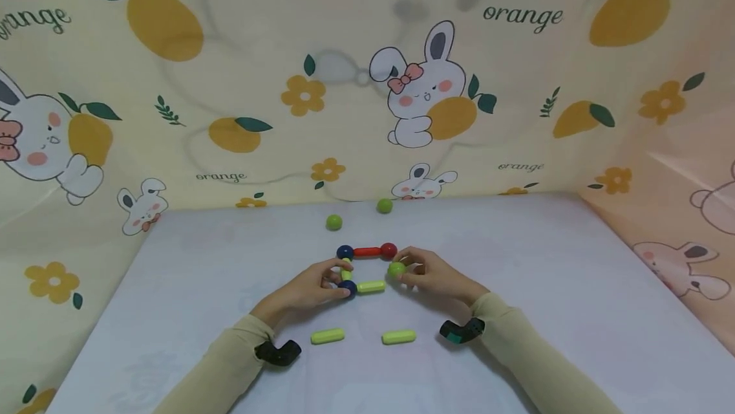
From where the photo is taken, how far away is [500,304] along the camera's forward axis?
450 mm

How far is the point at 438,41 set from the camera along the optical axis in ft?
1.398

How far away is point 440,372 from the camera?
46.1 centimetres

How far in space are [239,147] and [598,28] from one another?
57.3 cm

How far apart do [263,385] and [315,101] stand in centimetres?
47.5

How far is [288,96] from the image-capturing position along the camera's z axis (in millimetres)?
472

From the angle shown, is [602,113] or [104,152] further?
[602,113]

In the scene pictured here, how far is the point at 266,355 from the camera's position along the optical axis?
433 millimetres

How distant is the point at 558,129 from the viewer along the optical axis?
1.941 ft

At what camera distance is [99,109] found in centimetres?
45.8

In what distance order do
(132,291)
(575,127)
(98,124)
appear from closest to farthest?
(98,124) < (132,291) < (575,127)

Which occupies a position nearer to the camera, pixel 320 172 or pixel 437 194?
pixel 320 172

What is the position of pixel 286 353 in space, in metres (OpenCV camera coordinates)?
(-0.115, 0.230, 0.439)

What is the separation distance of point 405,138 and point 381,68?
0.505 ft

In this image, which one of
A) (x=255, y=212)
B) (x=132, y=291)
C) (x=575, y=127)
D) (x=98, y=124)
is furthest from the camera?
(x=255, y=212)

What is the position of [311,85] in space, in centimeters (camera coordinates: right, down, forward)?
(-8.6, -20.6, 46.3)

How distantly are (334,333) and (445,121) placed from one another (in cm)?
43.3

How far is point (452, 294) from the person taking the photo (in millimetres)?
482

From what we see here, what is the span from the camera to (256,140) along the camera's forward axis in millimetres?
531

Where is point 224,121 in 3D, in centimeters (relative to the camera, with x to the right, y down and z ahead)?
(-23.3, -15.4, 48.7)

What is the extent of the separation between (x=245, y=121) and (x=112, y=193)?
29.0 cm

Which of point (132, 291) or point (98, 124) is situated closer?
point (98, 124)

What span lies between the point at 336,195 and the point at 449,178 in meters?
0.255
